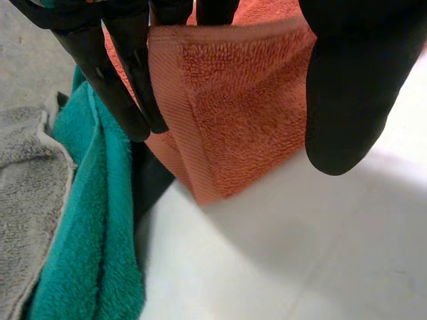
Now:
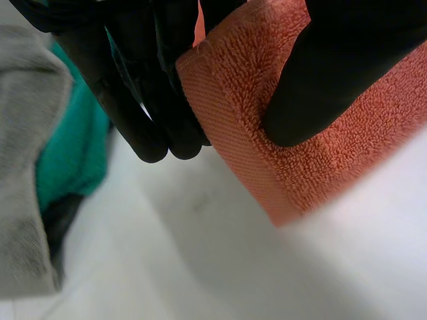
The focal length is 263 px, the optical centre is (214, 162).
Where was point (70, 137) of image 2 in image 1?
[73, 264]
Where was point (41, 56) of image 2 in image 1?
[34, 141]
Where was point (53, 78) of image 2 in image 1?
[52, 166]
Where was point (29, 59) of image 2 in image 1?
[22, 148]
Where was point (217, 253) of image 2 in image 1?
out of view
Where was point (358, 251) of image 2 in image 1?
out of view
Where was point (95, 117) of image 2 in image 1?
[112, 217]
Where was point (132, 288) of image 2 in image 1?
out of view
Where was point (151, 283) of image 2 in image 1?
out of view
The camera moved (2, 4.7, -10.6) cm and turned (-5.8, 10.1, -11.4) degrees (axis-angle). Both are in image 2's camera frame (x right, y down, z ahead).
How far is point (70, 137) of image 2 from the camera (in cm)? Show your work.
In image 1: (73, 264)
Lens distortion: small
Without the rotation = (73, 264) rotated by (5.8, -10.1, 11.4) degrees = (-5, 208)
Parallax in x = -5 - 70 = -75 px
Pixels from centre = -5 - 214 = -219 px
Depth = (focal length * move right - pixels from centre * move ahead) / parallax = (263 * 2 - (-219) * (-10.6)) / (-75) = (526 - 2321.4) / (-75) = -1795.4 / (-75) = 23.9 cm
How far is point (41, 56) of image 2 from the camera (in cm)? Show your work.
In image 1: (34, 141)
Lens distortion: small
Without the rotation = (34, 141) rotated by (5.8, -10.1, 11.4) degrees = (-37, 62)
Parallax in x = -37 - 41 = -78 px
Pixels from centre = -37 - 214 = -251 px
Depth = (focal length * move right - pixels from centre * move ahead) / parallax = (263 * 2 - (-251) * (-10.6)) / (-78) = (526 - 2660.6) / (-78) = -2134.6 / (-78) = 27.4 cm
